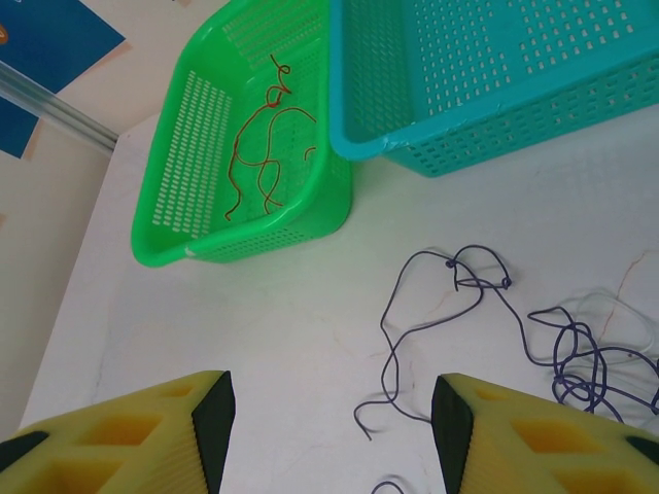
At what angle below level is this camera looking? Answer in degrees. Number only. 48
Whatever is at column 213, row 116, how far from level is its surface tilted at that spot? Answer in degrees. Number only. 80
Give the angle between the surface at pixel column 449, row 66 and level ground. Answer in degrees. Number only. 2
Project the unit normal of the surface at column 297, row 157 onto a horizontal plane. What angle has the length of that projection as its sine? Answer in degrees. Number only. 0
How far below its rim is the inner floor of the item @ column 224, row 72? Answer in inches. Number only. 4
